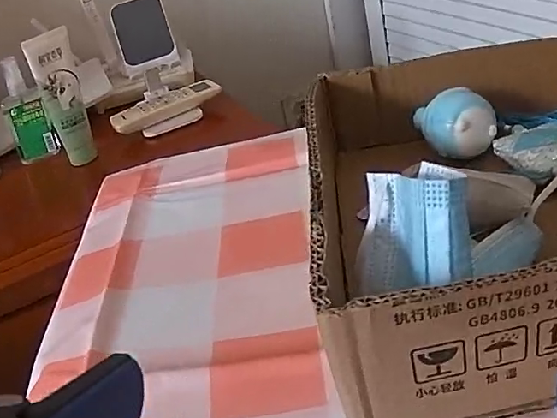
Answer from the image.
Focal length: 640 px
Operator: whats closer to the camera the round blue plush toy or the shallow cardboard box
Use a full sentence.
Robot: In the depth comparison of the round blue plush toy and the shallow cardboard box, the closer one is the shallow cardboard box.
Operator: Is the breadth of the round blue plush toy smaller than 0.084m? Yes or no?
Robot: Yes
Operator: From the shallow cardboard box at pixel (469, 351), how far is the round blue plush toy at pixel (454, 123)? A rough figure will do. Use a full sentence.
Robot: From the shallow cardboard box at pixel (469, 351) to the round blue plush toy at pixel (454, 123) it is 0.19m.
